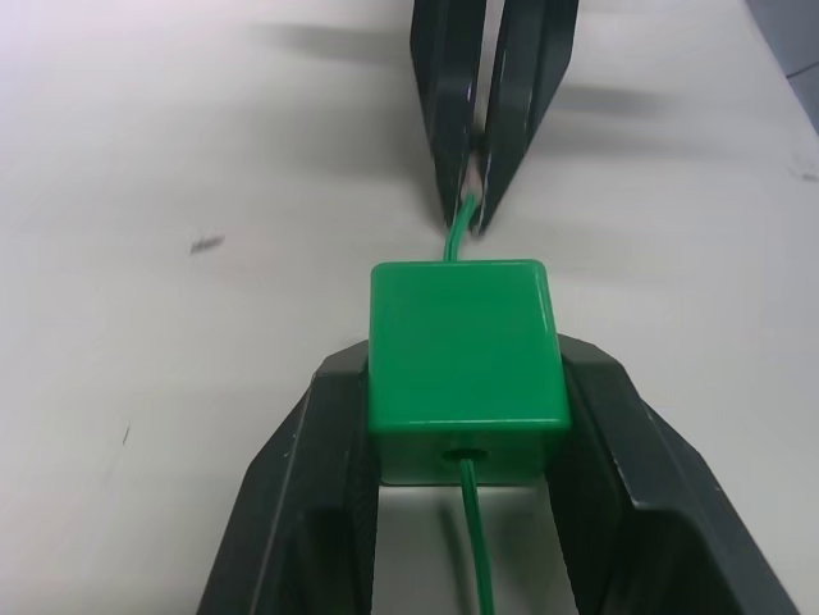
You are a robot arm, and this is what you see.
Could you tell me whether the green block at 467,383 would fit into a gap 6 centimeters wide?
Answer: yes
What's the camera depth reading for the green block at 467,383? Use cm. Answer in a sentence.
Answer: The scene depth at the green block at 467,383 is 7.2 centimeters.
